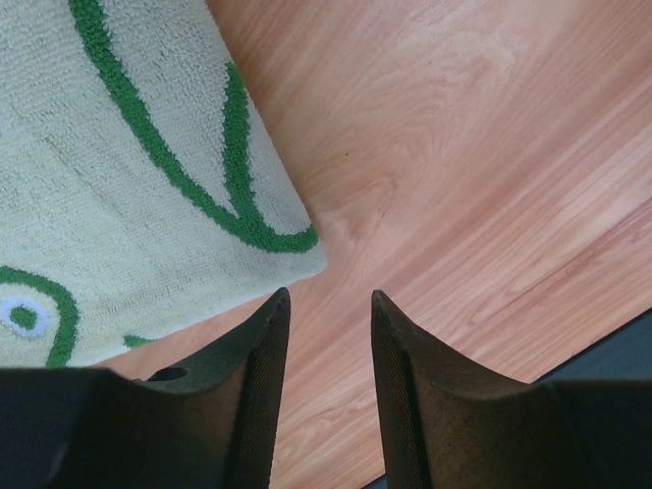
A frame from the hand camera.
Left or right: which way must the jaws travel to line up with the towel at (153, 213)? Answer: Easy: left.
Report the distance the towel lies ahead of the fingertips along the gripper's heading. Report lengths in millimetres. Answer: 16 millimetres or so.
